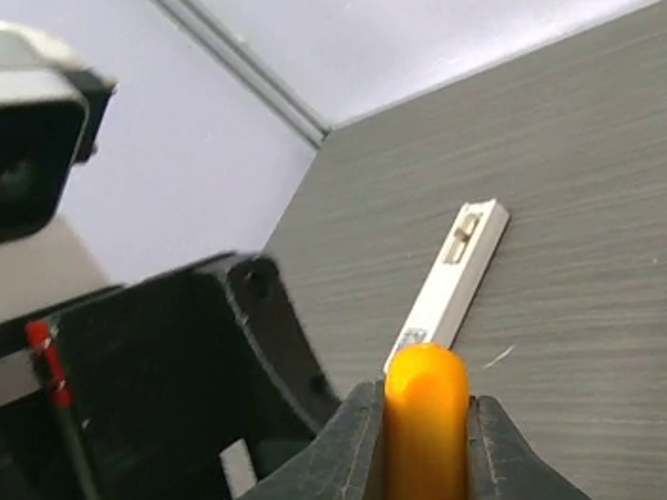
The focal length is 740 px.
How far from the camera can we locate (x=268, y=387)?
0.187 m

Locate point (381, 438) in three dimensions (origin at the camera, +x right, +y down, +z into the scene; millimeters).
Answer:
(8, 30, 118)

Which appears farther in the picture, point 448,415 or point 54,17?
point 54,17

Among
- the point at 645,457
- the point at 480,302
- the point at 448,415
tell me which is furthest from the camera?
the point at 480,302

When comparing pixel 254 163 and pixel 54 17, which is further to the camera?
pixel 254 163

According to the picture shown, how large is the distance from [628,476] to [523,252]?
0.200m

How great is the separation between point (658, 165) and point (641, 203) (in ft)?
0.100

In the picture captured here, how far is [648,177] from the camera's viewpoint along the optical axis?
455mm

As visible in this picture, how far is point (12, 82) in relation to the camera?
162 mm

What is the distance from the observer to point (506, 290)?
49.3cm

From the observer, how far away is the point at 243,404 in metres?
0.196

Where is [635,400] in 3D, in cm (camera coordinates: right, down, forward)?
(15.5, 7.7, 36.1)

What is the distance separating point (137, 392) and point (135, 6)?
77.7cm

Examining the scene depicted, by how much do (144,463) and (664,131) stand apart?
0.412 metres

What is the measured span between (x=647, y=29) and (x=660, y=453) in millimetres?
360

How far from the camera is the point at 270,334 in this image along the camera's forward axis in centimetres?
19.2

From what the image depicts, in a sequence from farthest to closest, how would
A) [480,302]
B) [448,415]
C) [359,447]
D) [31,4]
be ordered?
[31,4] → [480,302] → [448,415] → [359,447]

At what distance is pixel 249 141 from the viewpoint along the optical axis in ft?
3.081

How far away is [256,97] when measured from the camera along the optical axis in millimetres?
950

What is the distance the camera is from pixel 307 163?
3.230ft

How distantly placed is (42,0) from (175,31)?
13.9 cm

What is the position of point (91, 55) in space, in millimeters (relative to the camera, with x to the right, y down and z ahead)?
(-251, -202, 844)

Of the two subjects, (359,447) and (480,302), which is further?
(480,302)
